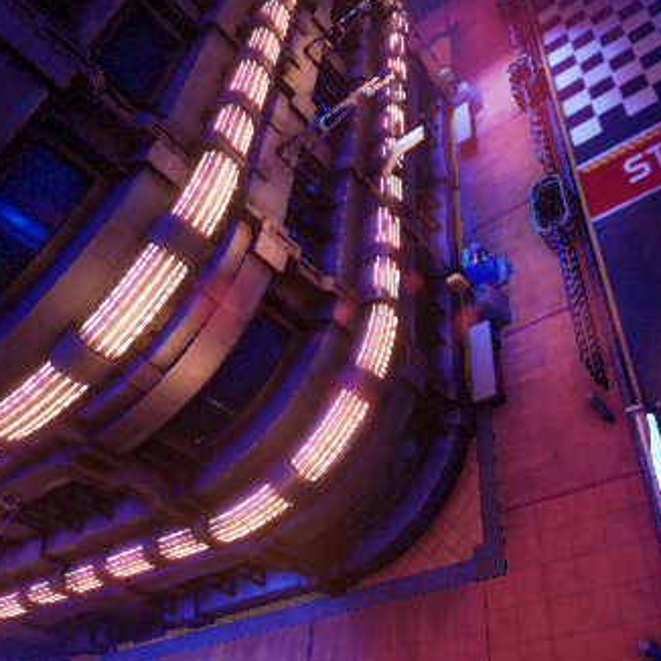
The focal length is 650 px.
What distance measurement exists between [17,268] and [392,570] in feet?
34.6

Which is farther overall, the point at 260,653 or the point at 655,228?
the point at 260,653

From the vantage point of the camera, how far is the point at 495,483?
14973 millimetres

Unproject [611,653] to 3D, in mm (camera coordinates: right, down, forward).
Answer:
(5057, 5775, 11292)

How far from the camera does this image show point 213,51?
14240mm

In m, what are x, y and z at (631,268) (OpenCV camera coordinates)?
(7.76, -1.61, 15.90)

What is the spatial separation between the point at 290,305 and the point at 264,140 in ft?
13.0

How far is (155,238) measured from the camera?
410 inches

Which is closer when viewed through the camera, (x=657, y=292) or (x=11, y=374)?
(x=11, y=374)

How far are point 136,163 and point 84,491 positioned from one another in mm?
7592

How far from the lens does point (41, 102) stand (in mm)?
10065

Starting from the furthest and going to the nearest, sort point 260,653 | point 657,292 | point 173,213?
point 260,653, point 657,292, point 173,213

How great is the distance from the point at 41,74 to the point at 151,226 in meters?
2.64

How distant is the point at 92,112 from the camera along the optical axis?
1103 centimetres

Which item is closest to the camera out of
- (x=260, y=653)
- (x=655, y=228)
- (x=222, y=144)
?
(x=222, y=144)

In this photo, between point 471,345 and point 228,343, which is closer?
point 228,343

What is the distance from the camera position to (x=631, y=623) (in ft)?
37.1

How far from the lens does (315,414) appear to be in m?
13.2

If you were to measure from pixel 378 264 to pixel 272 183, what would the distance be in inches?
116

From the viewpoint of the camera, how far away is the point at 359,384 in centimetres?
1287

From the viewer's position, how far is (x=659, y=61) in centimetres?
1962

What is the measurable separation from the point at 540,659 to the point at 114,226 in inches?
430

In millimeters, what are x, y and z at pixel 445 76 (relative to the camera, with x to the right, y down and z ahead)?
(4499, -9869, 24519)
